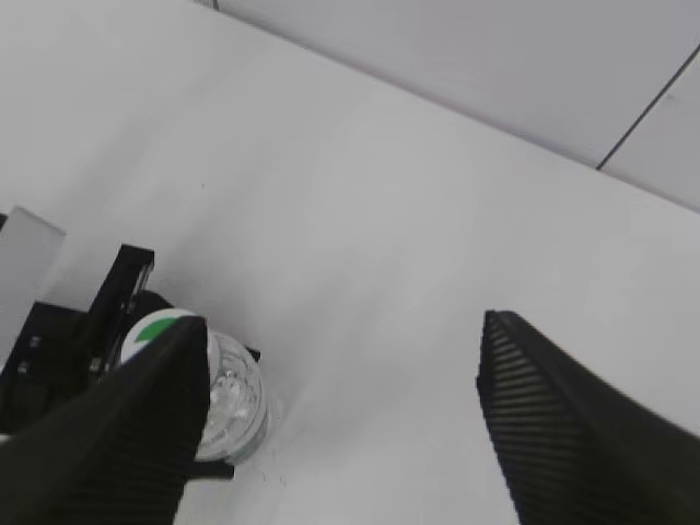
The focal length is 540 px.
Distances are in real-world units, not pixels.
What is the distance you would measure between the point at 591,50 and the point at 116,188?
0.367 m

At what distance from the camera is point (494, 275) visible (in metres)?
0.404

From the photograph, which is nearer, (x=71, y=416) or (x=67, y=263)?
(x=71, y=416)

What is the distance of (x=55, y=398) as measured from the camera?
0.243 meters

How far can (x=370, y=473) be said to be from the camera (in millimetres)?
337

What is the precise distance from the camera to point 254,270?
39.3 cm

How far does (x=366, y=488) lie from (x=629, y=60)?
13.35 inches

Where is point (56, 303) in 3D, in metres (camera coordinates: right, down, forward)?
(-0.206, 0.043, 0.377)

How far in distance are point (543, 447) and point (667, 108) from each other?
0.389m

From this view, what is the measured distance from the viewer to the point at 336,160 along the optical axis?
1.452 ft

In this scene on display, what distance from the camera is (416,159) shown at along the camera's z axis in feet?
1.470

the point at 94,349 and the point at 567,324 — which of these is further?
the point at 567,324

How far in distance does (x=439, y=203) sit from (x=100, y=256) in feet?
0.848

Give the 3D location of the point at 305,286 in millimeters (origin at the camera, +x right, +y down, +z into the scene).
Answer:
(-34, 32, 390)

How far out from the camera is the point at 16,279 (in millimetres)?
206

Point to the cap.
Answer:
(153,327)

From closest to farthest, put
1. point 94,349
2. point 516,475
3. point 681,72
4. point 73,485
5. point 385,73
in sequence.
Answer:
point 73,485 → point 516,475 → point 94,349 → point 681,72 → point 385,73

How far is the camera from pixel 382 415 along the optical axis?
354 millimetres
